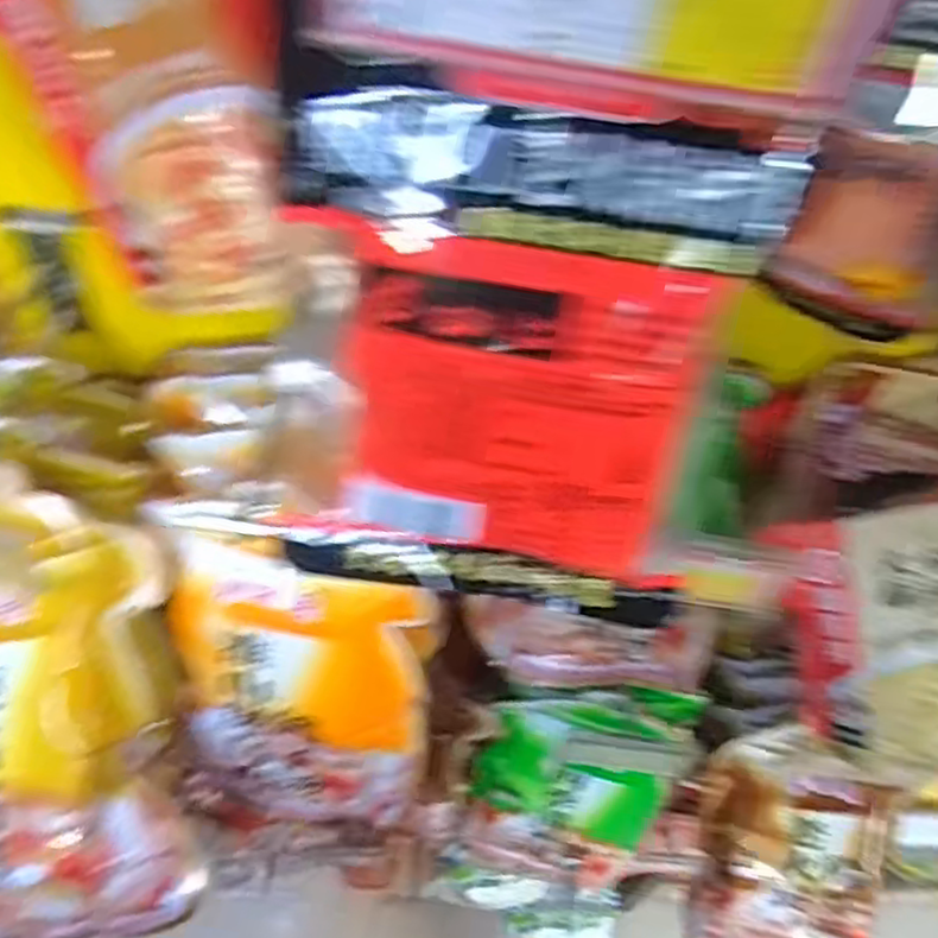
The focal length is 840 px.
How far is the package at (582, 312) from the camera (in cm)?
23.0
